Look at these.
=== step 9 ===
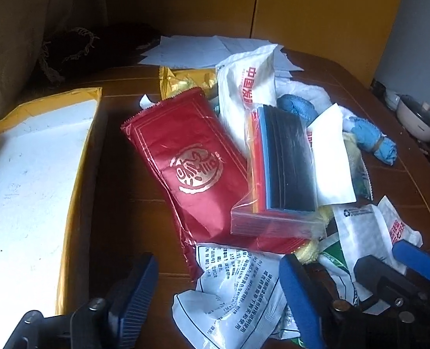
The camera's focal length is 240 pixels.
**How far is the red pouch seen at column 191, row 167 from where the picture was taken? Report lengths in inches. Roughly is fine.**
~7 in.

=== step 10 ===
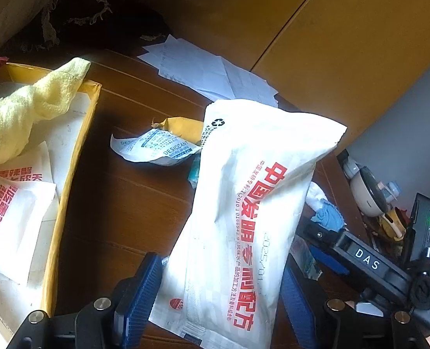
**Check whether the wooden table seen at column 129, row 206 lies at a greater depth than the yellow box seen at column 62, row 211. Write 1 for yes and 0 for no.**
1

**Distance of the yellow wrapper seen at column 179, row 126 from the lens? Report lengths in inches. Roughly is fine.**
~9 in.

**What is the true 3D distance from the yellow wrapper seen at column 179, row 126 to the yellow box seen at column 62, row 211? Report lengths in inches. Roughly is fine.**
~6 in.

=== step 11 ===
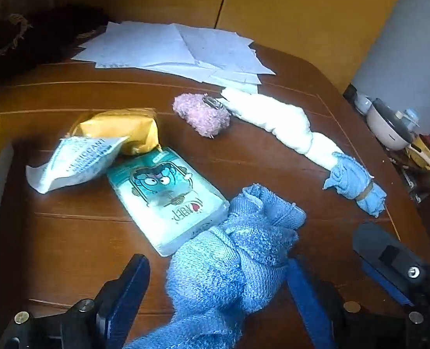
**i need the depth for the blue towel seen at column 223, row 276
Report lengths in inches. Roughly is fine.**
~4 in.

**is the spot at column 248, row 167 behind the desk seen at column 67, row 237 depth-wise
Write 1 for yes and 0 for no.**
1

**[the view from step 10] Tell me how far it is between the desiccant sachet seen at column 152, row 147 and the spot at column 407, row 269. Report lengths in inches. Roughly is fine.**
~9 in.

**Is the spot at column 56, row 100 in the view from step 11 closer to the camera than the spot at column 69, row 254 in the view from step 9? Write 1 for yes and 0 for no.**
0

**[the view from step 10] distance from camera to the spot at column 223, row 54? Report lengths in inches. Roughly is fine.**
~23 in.

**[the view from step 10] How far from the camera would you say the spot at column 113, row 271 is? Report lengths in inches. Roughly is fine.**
~6 in.

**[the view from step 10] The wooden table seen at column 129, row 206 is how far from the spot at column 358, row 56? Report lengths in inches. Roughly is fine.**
~27 in.

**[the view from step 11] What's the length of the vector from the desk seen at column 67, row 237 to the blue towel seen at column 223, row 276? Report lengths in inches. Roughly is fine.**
~4 in.

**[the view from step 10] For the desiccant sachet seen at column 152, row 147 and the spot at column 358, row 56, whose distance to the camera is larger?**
The spot at column 358, row 56.

